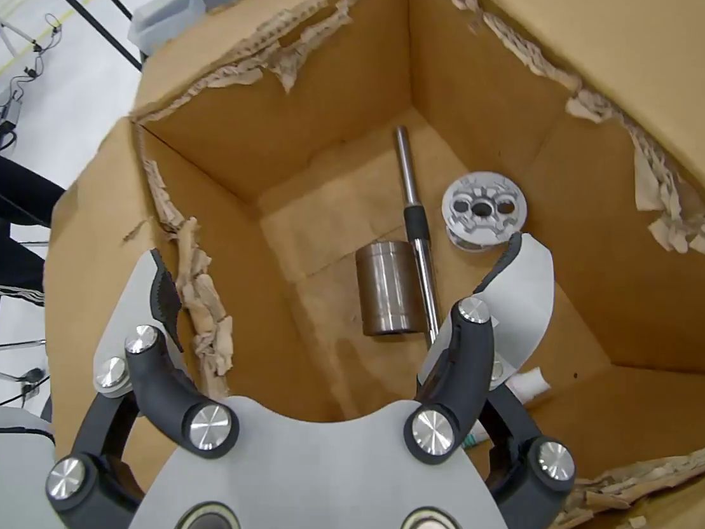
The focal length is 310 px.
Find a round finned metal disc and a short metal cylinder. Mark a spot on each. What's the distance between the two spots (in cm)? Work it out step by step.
Round finned metal disc: pixel (484, 208), depth ≈ 23.6 cm
Short metal cylinder: pixel (391, 301), depth ≈ 24.1 cm
Offset in the image plane ≈ 10.4 cm
Depth offset = 24.1 − 23.6 = 0.5 cm
Total distance = √(offset in the image plane² + depth offset²) = √(10.4² + 0.5²) = 10.4 cm
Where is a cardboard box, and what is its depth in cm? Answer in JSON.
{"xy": [541, 48], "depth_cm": 14.6}
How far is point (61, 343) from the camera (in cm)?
19.3
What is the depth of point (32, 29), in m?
2.272
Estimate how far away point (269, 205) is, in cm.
35.4
